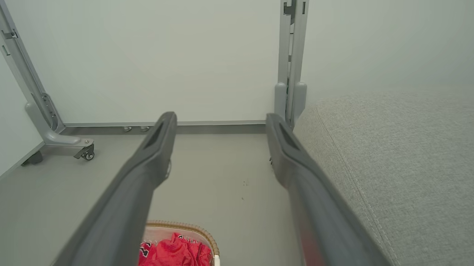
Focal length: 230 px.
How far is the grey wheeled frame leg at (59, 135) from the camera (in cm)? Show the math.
Physical size ≈ 27.4 cm
Edge pixels: (30, 118), (93, 156)
Apparent size = √((93 - 30)² + (156 - 118)²) = 74 px
Distance = focal length · physical size / apparent size = 230 · 27.4 / 74 = 85.2 cm
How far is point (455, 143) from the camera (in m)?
0.289
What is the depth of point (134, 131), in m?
1.035
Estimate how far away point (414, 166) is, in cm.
27.6
